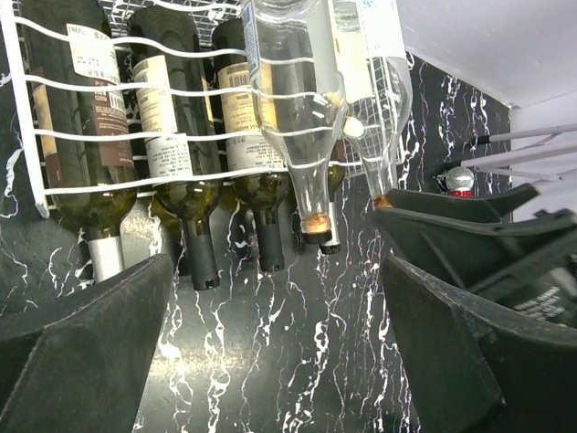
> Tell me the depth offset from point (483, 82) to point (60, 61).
-510 millimeters
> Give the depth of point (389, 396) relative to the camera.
584 millimeters
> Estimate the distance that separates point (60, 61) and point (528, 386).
370 millimeters
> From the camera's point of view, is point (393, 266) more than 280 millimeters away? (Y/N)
N
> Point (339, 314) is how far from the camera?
541 millimeters
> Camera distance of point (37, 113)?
299 millimeters
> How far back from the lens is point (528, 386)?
64 millimeters
